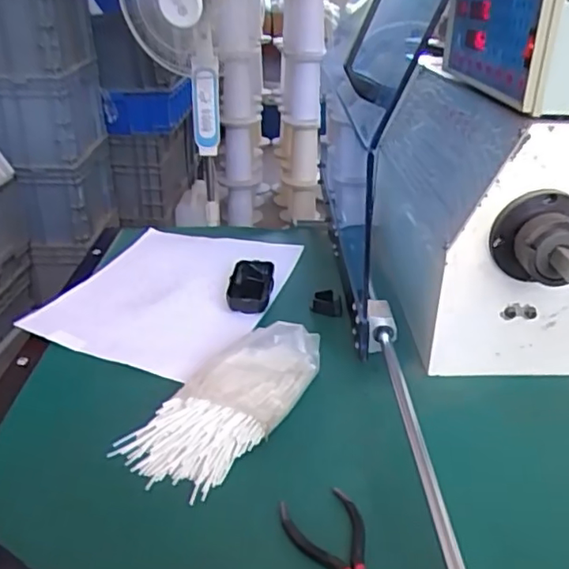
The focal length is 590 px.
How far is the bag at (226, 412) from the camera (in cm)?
54.5
